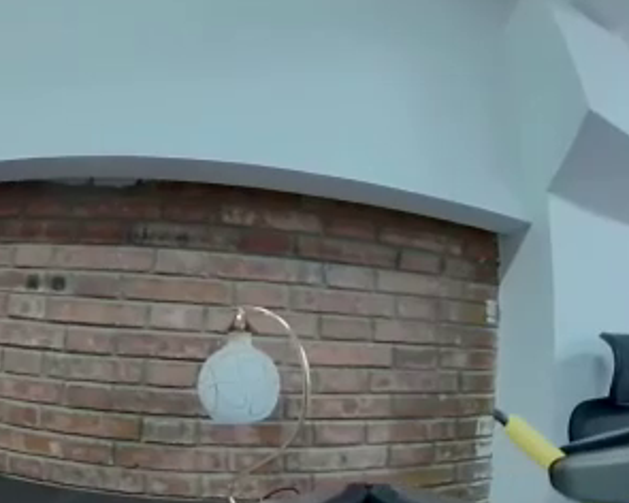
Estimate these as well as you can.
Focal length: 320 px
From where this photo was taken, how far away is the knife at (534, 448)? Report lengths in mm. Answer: 150mm
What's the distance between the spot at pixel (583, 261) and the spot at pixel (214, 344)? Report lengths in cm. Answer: 86.2cm
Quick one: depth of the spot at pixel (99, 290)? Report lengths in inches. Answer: 25.4in
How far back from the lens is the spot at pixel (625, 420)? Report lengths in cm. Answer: 38.7cm
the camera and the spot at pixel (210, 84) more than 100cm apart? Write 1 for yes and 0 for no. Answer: 0
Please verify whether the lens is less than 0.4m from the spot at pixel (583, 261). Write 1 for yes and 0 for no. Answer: 0
